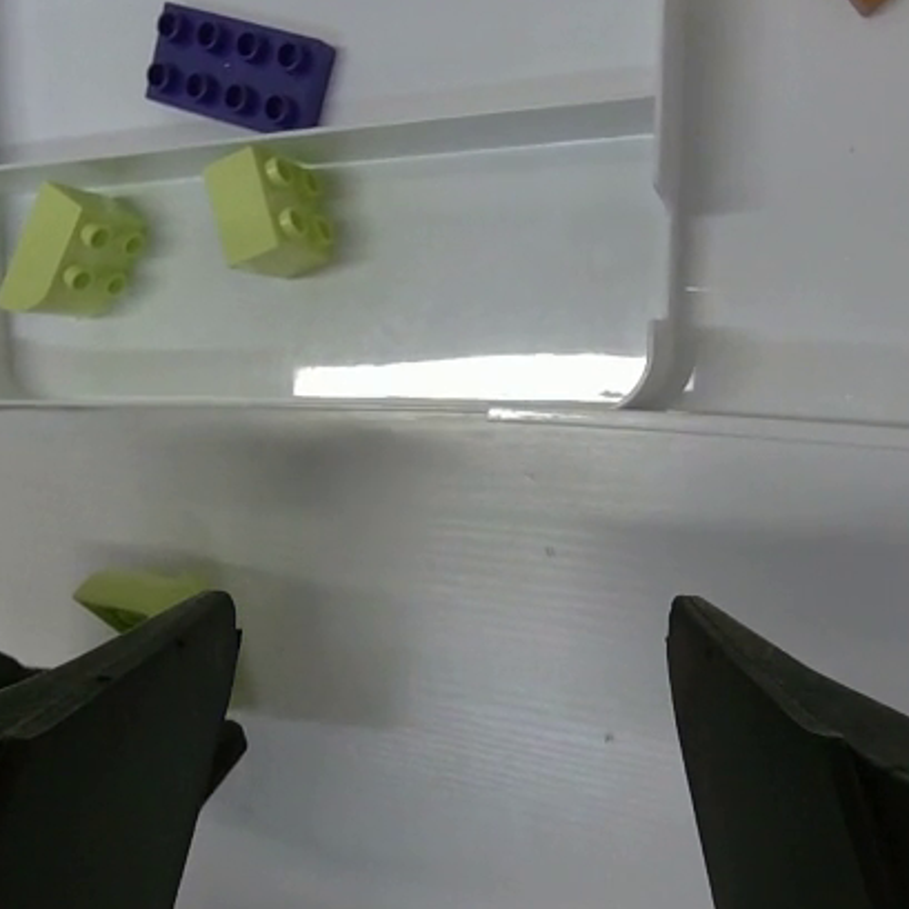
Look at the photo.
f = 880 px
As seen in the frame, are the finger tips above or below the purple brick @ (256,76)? The finger tips appear below the purple brick @ (256,76) in the frame.
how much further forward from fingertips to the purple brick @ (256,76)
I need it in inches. Approx. 7.9 in.
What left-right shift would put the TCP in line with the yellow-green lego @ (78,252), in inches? About 5.2 in to the left.
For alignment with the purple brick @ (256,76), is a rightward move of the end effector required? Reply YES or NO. NO.
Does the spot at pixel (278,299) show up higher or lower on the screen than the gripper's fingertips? The spot at pixel (278,299) is higher in the 2D image.
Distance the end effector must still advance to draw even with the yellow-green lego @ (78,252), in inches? The yellow-green lego @ (78,252) is 6.7 in ahead.
